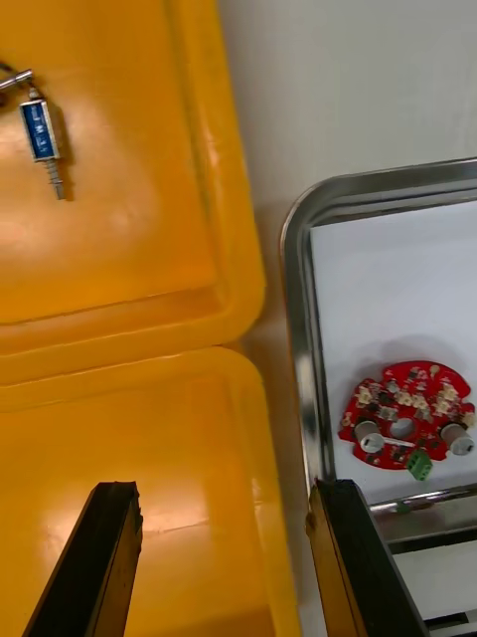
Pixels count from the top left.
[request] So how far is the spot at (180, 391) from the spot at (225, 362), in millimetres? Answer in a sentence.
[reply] Measured in 3D, the distance from the spot at (180, 391) to the spot at (225, 362) is 82 mm.
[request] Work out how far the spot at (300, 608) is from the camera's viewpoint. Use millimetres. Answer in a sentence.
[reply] In camera coordinates, the spot at (300, 608) has a depth of 315 mm.
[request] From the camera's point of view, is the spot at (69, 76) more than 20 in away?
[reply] no
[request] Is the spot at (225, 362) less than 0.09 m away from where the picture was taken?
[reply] no
